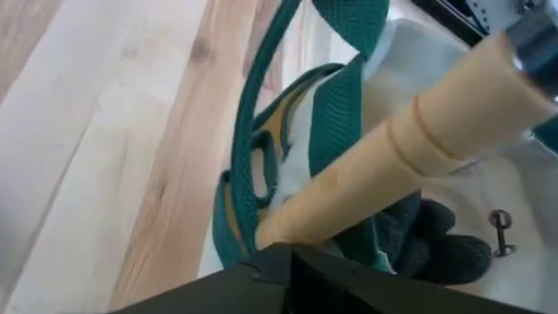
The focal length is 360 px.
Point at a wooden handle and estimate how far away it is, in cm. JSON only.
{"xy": [469, 115], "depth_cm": 6.1}
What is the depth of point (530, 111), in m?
0.06
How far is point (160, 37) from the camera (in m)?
0.26
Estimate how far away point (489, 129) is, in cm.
6.0
